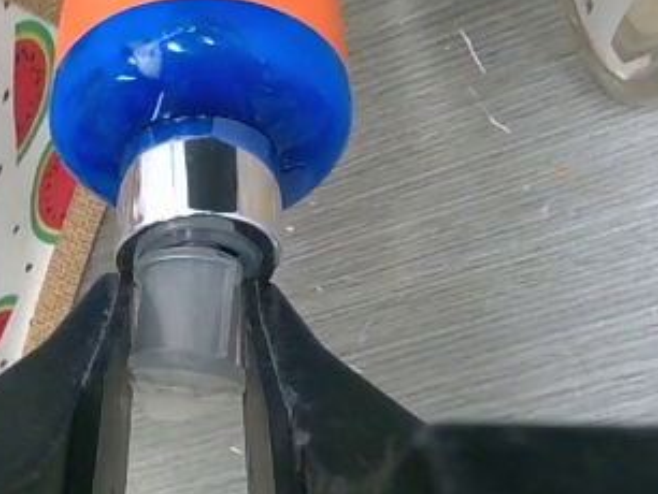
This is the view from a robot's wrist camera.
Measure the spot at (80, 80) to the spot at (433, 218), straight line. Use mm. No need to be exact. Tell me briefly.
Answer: That's roughly 168 millimeters.
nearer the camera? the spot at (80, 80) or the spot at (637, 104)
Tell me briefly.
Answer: The spot at (80, 80), I think.
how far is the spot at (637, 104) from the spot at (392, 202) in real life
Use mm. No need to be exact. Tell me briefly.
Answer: Straight line: 82 millimeters.
